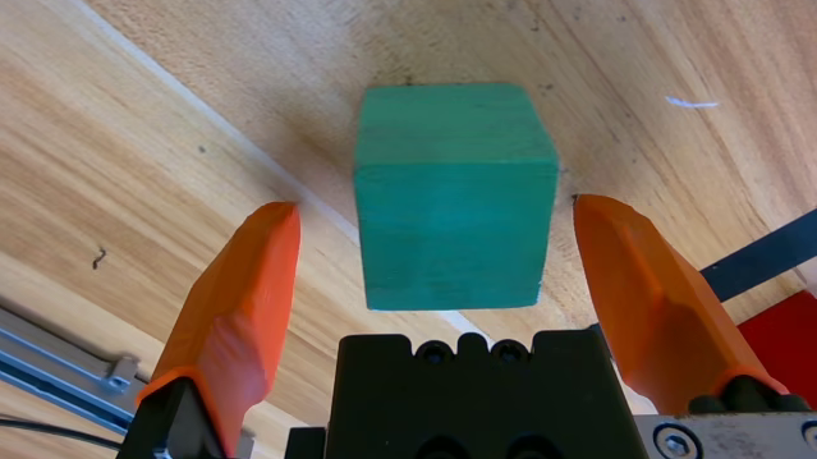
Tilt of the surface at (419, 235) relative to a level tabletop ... 0°
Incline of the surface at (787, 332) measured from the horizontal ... 89°
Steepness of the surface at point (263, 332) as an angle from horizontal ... 90°
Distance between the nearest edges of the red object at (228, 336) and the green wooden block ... 0.020 m
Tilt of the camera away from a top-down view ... 38°
